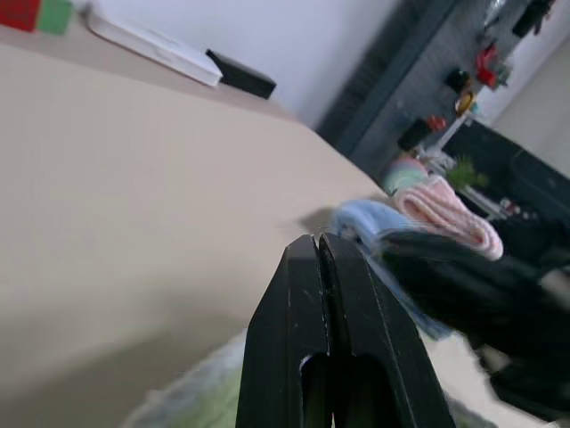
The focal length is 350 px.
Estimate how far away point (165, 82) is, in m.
0.485
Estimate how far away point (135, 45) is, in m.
0.503
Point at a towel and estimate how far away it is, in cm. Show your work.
Pixel: (430, 202)
Endpoints: (410, 187), (502, 253)
Apparent span = sqrt((502 - 410)^2 + (253 - 187)^2) = 113 px
Real span: about 15.6 cm
Depth = focal length * real span / apparent span = 350 * 15.6 / 113 = 48.3 cm
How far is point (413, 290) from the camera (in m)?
0.132
